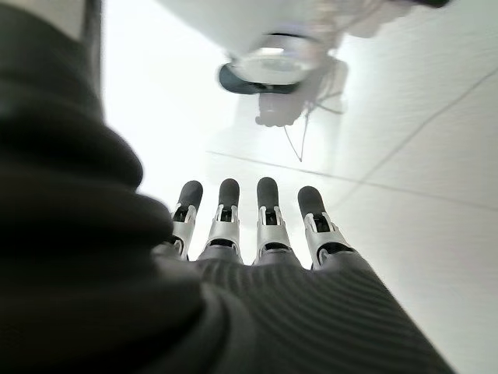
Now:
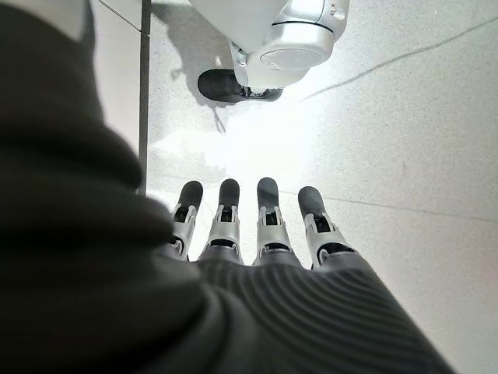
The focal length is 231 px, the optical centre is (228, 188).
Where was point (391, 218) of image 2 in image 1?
[340, 192]
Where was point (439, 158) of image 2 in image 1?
[395, 123]
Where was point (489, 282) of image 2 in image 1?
[475, 285]
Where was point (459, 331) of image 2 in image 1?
[437, 344]
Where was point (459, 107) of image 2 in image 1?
[418, 62]
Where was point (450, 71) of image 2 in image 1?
[405, 21]
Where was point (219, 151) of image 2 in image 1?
[173, 117]
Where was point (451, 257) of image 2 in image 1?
[418, 245]
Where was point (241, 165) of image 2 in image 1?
[193, 131]
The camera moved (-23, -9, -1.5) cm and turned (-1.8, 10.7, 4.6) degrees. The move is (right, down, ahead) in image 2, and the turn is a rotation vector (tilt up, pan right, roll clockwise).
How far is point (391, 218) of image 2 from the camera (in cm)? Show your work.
In image 1: (340, 192)
Lens distortion: small
Without the rotation = (340, 192) rotated by (1.8, -10.7, -4.6) degrees = (290, 178)
Parallax in x = 290 - 391 = -101 px
Pixels from centre = 290 - 228 = 62 px
Depth = (focal length * move right - pixels from centre * move ahead) / parallax = (231 * (-23) - 62 * (-1.5)) / (-101) = (-5313 - (-93)) / (-101) = -5220 / (-101) = 51.7 cm
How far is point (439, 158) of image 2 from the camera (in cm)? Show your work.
In image 1: (395, 123)
Lens distortion: small
Without the rotation = (395, 123) rotated by (1.8, -10.7, -4.6) degrees = (333, 112)
Parallax in x = 333 - 439 = -106 px
Pixels from centre = 333 - 228 = 105 px
Depth = (focal length * move right - pixels from centre * move ahead) / parallax = (231 * (-23) - 105 * (-1.5)) / (-106) = (-5313 - (-157.5)) / (-106) = -5155.5 / (-106) = 48.6 cm
